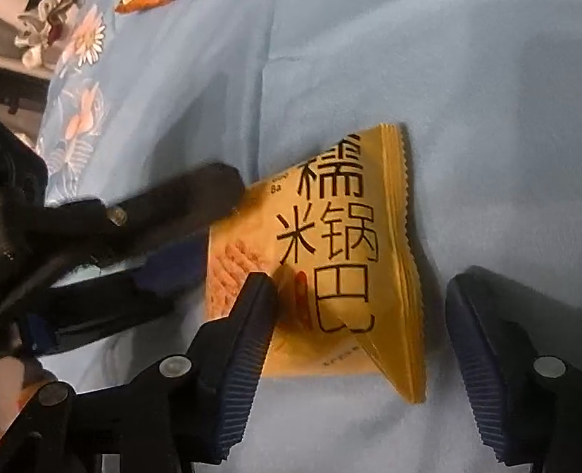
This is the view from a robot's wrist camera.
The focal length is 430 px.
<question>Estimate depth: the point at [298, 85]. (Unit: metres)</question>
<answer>0.181 metres.</answer>
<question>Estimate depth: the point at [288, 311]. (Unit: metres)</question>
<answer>0.127 metres.</answer>
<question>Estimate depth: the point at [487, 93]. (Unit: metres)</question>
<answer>0.120 metres.</answer>
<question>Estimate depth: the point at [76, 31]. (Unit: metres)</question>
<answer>0.519 metres.</answer>
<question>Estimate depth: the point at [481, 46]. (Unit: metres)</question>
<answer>0.124 metres.</answer>
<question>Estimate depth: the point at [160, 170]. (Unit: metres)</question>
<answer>0.246 metres.</answer>
